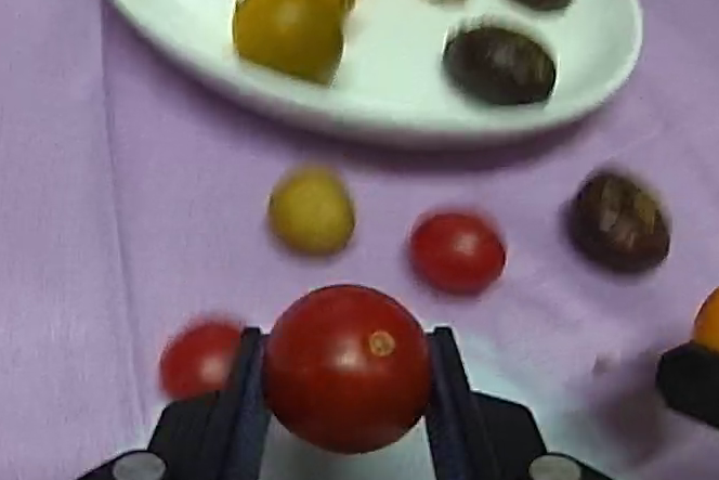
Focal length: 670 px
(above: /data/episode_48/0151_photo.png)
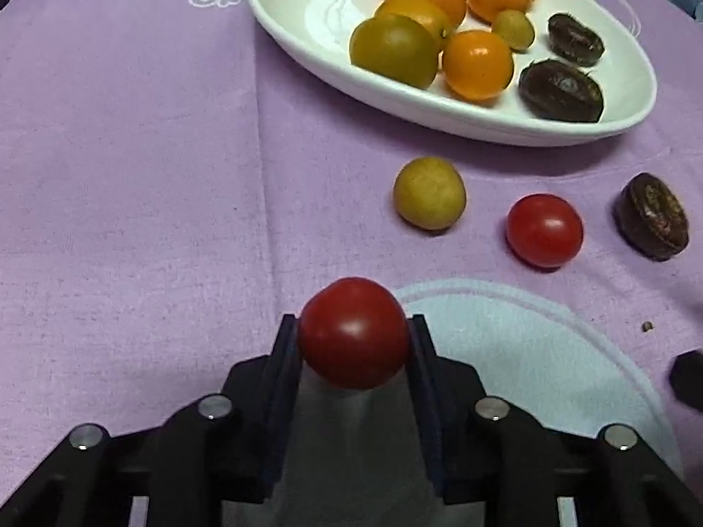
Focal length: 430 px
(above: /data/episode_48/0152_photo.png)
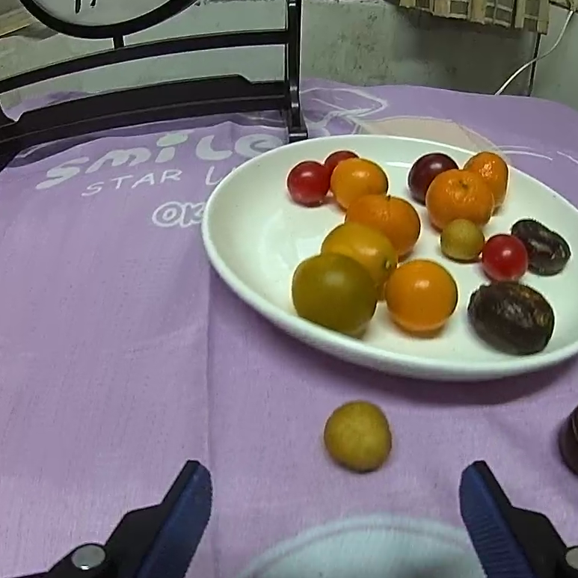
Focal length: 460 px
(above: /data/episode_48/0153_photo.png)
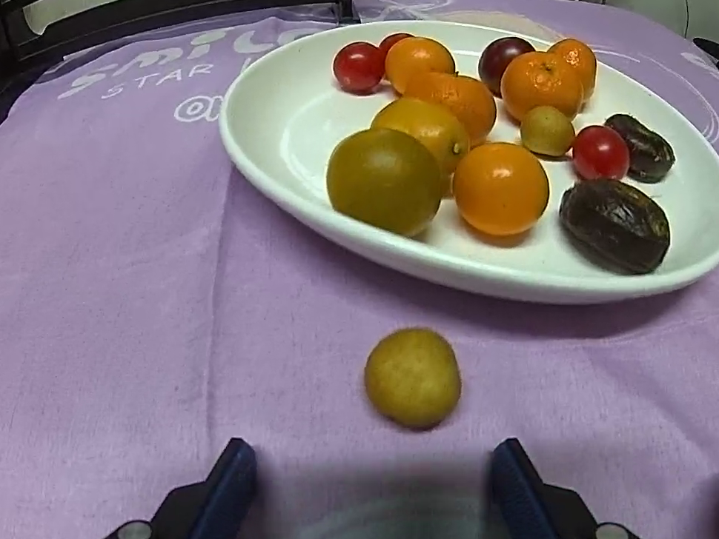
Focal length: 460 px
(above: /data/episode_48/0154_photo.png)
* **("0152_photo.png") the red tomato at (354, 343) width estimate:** 28 millimetres
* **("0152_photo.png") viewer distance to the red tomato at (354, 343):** 102 millimetres
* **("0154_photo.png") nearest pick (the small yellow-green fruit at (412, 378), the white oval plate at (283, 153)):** the small yellow-green fruit
